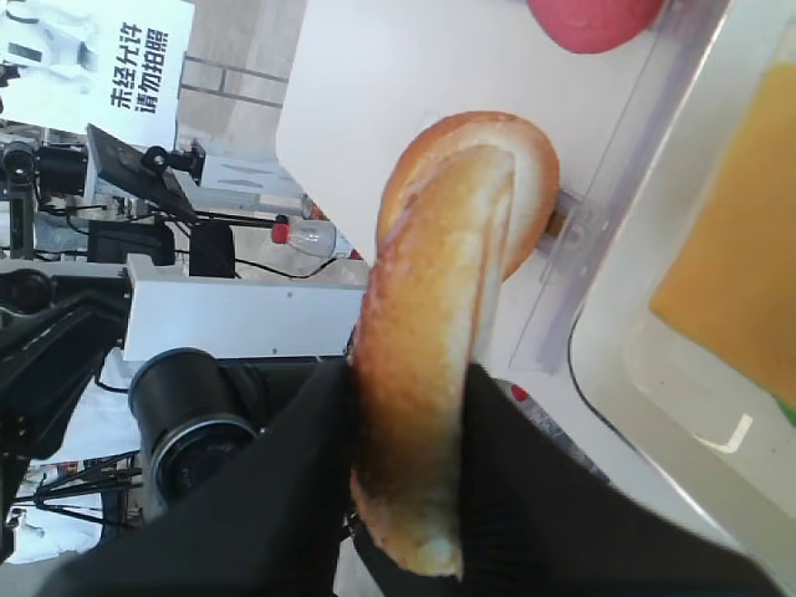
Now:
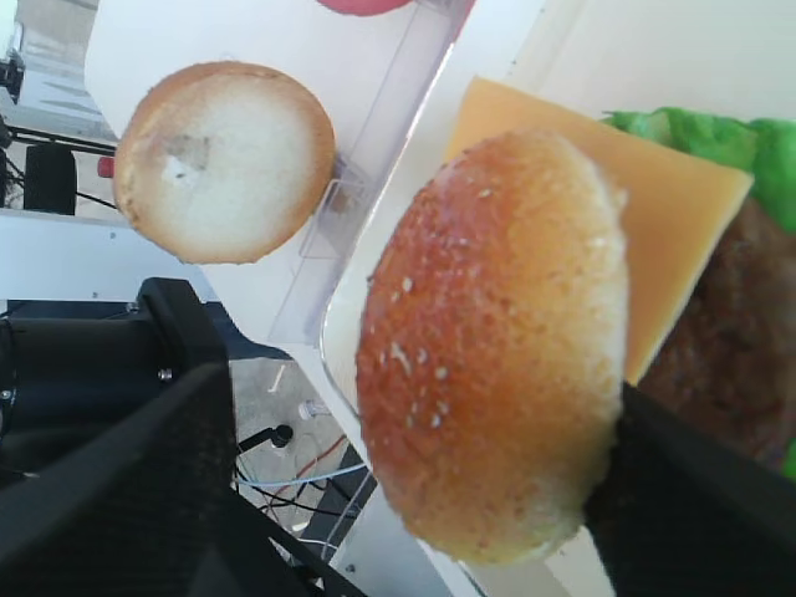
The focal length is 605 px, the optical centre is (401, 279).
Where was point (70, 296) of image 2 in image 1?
[253, 351]
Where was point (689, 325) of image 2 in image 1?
out of view
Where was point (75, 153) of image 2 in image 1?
[233, 227]
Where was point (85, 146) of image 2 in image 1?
[241, 220]
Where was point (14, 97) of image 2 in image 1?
[196, 180]
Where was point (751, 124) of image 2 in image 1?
out of view
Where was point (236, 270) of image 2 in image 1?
hidden
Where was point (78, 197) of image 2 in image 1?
[239, 264]
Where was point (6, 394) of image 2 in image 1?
[263, 428]
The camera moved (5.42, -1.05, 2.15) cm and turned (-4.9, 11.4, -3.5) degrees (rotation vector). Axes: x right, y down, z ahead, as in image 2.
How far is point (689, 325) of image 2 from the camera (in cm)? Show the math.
Same point in image 1: out of view, so can't triangulate
Depth ≈ 14.5 cm
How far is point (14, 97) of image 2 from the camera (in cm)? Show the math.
Same point in image 1: (196, 180)
Lens distortion: small
Without the rotation = (196, 180) rotated by (4.9, -11.4, 3.5) degrees = (53, 96)
Parallax in x = 53 − 14 = 39 px
Pixels from centre = 53 − 401 = -348 px
Depth = (focal length × move right − pixels from centre × move ahead) / parallax = (605 × 5.42 − (-348) × 2.15) / 39 = (3279.1 − (-748.2)) / 39 = 4027.3 / 39 = 103.3 cm
